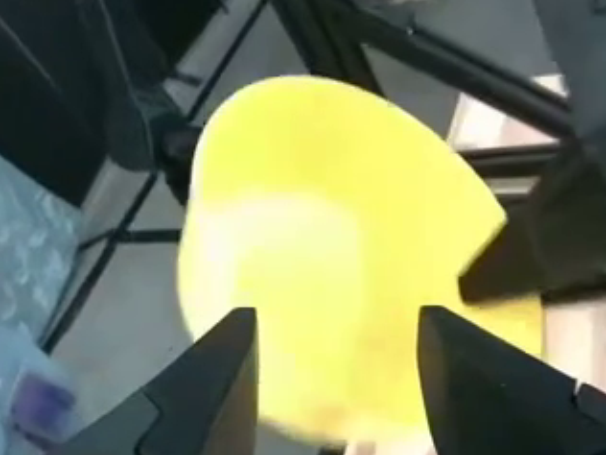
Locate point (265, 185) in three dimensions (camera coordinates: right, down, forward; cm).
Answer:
(-1.3, -1.4, 20.7)

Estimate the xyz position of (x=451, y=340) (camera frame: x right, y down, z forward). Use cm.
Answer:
(2.2, 1.7, 9.2)

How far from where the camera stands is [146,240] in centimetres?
232.7

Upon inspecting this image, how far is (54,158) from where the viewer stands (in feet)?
8.223

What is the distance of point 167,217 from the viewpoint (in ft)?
7.736

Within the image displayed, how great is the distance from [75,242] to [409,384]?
244.1 centimetres

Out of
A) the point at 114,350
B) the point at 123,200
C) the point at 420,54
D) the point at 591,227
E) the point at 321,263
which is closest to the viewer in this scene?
the point at 591,227

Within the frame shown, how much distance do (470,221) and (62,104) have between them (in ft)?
8.510

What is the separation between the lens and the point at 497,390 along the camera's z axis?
7.7 cm

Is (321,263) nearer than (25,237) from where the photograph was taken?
Yes

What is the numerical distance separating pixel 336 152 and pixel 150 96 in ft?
1.275

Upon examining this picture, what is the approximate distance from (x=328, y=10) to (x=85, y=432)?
0.385 meters

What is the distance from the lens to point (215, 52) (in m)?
3.084

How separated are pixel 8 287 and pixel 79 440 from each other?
2.326 metres

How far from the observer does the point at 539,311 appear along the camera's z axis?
0.202 metres

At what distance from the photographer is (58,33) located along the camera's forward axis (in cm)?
252.0

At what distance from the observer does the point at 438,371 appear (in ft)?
0.314

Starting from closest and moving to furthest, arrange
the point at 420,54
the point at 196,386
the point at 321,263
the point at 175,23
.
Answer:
the point at 196,386, the point at 321,263, the point at 420,54, the point at 175,23

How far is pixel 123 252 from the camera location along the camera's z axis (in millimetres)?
2343

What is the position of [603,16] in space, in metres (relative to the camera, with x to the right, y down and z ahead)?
(0.054, -0.038, 0.114)

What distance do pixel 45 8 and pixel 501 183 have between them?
7.901 ft

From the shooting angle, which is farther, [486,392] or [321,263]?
[321,263]

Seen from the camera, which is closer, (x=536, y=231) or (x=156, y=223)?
(x=536, y=231)
